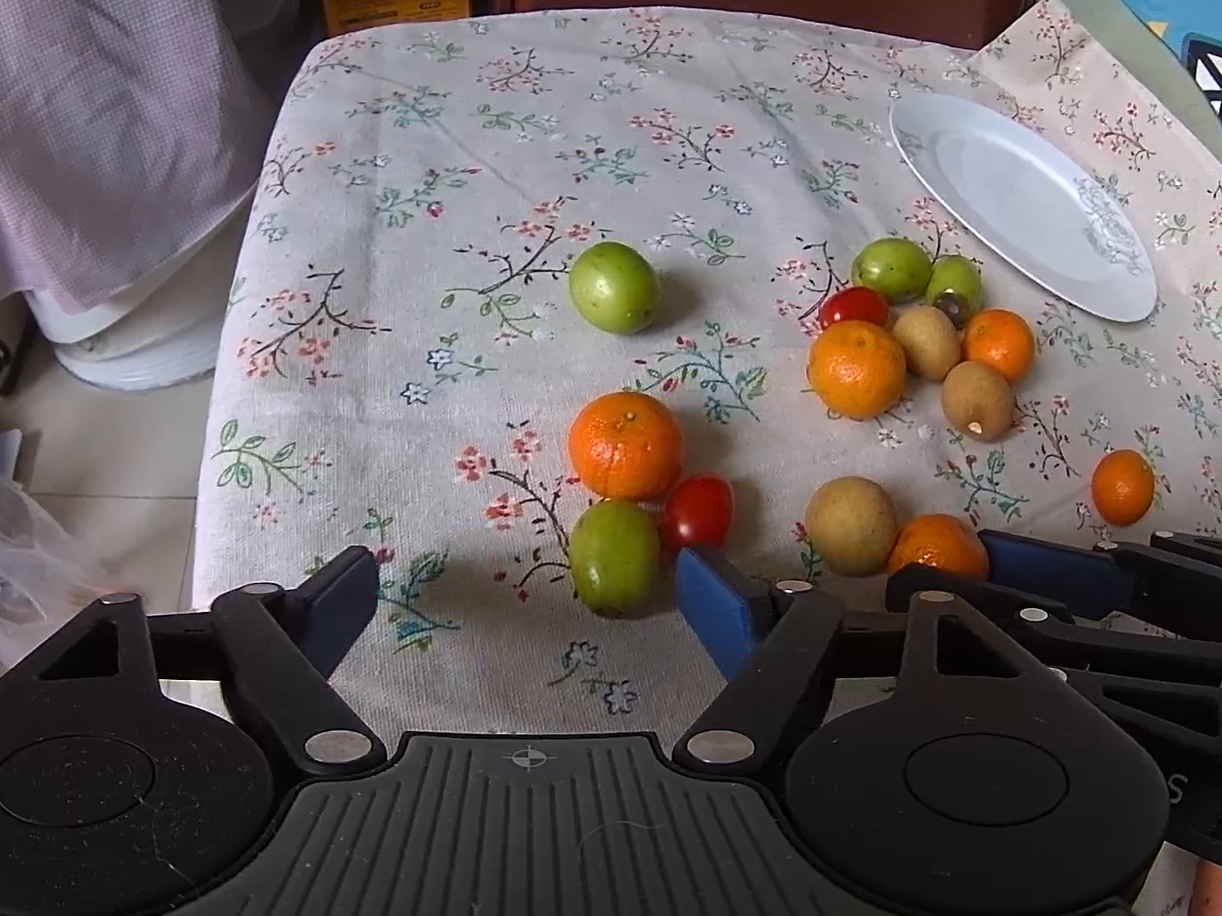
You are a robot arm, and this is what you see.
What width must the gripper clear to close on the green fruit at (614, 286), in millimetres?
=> 33 mm
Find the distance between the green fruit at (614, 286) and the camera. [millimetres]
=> 212 mm
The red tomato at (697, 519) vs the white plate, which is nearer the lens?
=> the red tomato
